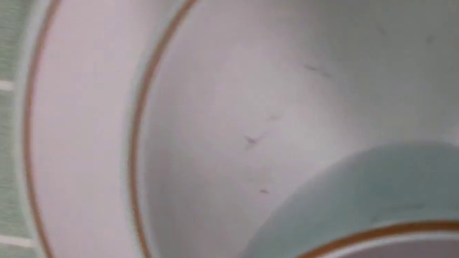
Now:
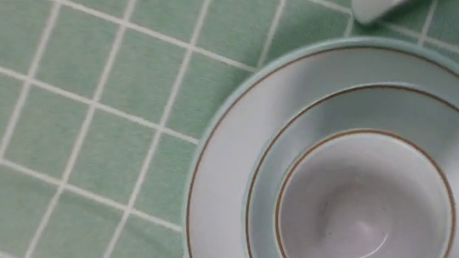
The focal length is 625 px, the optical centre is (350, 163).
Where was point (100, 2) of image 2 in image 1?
out of view
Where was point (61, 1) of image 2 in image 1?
out of view
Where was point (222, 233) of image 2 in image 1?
out of view
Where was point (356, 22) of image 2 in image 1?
out of view
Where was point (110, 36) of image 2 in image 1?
out of view
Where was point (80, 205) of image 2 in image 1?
out of view
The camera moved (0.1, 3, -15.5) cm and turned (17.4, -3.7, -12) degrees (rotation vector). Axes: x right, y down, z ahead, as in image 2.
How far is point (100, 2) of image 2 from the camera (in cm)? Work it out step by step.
In image 1: out of view, so can't triangulate
Depth by eye ~ 34.8 cm
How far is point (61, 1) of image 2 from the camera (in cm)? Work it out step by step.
In image 1: out of view, so can't triangulate
Depth by eye ~ 34.9 cm
